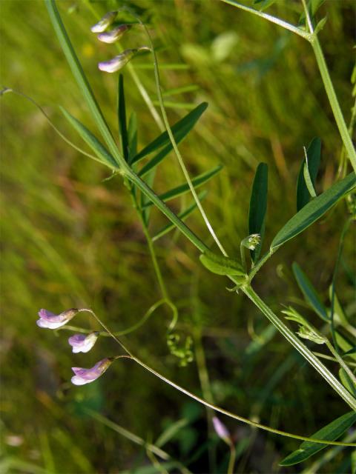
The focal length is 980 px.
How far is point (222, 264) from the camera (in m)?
0.126
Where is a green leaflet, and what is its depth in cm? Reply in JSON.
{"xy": [258, 206], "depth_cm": 13.9}
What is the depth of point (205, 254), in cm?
12.7
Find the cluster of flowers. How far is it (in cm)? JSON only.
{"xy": [76, 344], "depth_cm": 13.9}
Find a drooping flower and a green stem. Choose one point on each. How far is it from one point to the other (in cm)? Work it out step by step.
Drooping flower: at (120, 60), depth ≈ 14.6 cm
Green stem: at (176, 147), depth ≈ 13.6 cm
Difference across the image ≈ 1.6 cm
Depth difference = 14.6 - 13.6 = 1.0 cm
Total distance = √(difference across the image² + depth difference²) = √(1.6² + 1.0²) = 1.9 cm
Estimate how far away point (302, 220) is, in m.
0.128
